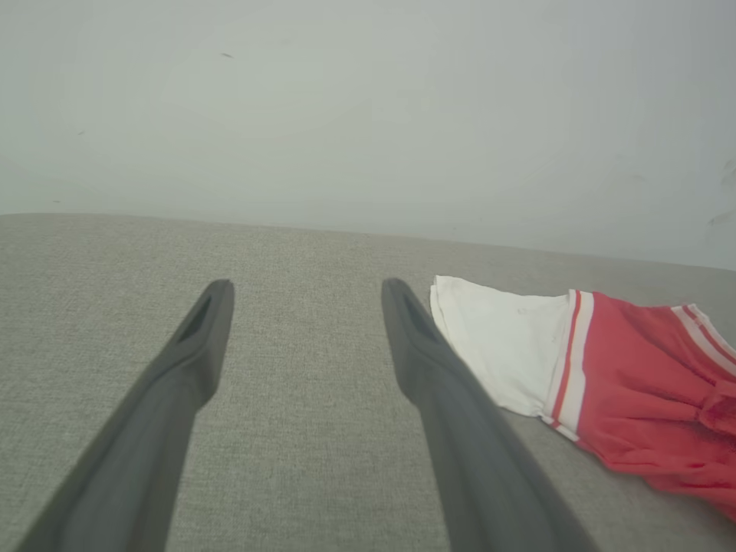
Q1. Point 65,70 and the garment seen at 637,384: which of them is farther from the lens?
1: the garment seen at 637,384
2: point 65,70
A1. 2: point 65,70

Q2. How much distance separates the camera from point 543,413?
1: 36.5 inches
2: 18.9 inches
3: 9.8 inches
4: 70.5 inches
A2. 3: 9.8 inches

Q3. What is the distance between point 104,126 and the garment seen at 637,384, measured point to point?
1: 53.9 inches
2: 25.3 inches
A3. 2: 25.3 inches

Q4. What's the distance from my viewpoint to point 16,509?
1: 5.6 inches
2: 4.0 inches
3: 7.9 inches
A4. 1: 5.6 inches

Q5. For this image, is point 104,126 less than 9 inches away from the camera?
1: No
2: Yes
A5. 1: No

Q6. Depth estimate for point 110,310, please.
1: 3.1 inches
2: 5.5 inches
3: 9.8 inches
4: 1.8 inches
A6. 3: 9.8 inches

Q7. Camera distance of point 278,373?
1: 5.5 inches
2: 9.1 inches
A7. 2: 9.1 inches

